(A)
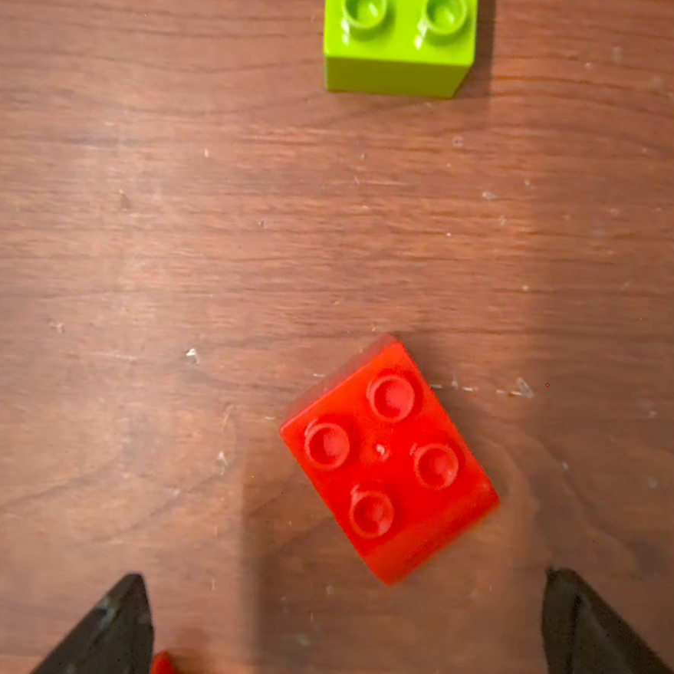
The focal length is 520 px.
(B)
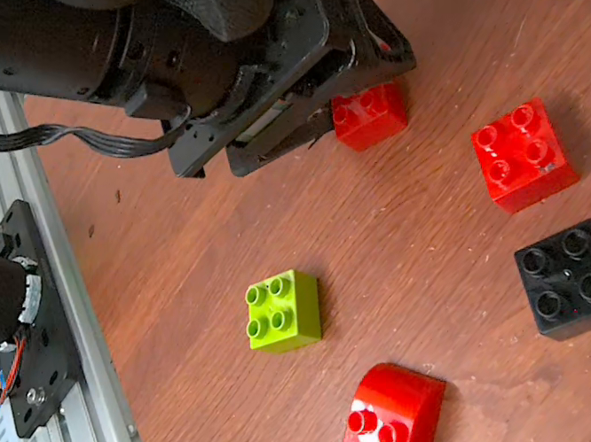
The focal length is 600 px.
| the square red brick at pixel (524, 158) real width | 3.1cm. |
